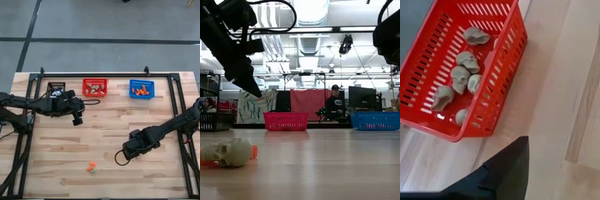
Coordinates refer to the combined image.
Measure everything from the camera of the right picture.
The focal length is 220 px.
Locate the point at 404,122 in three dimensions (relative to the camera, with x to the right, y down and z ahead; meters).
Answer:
(-0.087, 0.021, 0.232)

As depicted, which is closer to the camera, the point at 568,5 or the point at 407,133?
the point at 568,5

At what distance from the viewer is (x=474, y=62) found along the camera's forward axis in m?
0.27

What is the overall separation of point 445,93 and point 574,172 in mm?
168

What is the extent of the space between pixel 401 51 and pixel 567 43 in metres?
1.93

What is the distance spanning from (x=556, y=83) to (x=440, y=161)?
0.16 m

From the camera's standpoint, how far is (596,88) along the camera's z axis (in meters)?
0.20

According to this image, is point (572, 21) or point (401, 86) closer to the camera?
point (572, 21)

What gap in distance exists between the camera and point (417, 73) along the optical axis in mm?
275

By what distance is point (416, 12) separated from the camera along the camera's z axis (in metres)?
2.05

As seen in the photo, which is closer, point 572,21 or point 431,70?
point 572,21

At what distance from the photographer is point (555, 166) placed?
0.20m

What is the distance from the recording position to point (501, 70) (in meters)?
0.23

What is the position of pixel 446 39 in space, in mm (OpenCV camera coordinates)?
(-63, -72, 292)

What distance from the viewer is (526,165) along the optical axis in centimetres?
9.3

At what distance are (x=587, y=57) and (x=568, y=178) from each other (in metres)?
0.12

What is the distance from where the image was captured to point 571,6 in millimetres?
252
